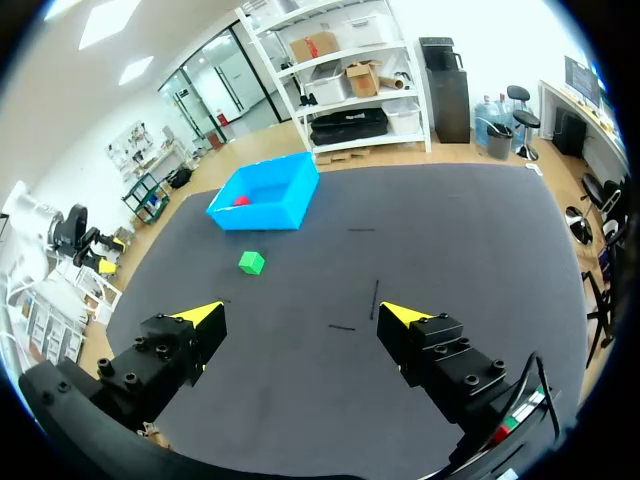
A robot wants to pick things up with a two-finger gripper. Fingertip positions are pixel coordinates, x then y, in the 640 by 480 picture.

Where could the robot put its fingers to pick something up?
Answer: [[244, 281], [264, 250]]

